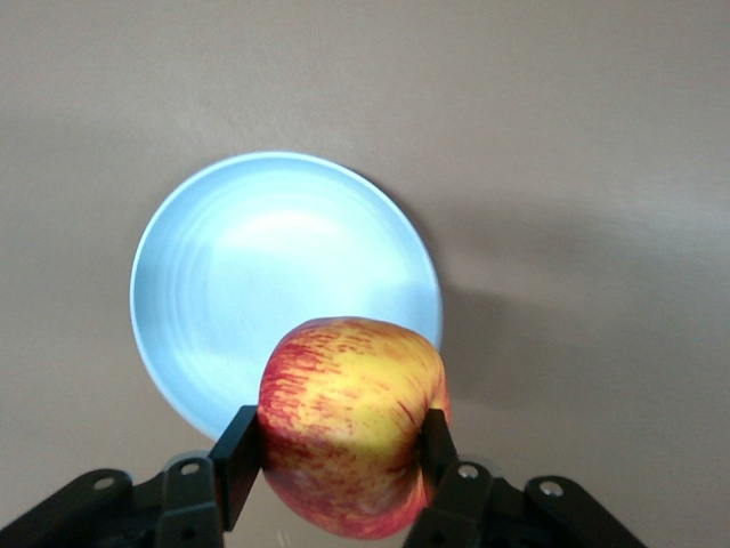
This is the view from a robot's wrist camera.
Prompt: Before I do anything, I need to know how wide the apple located at (350, 385) is.
Response: Maybe 5.3 centimeters.

Prompt: Using depth, how far is the blue plate located at (269, 242) from the apple located at (350, 385)?
Response: It's about 17.2 centimeters.

Prompt: Need to know the nearer one: the apple located at (350, 385) or the blue plate located at (269, 242).
Response: The apple is closer.

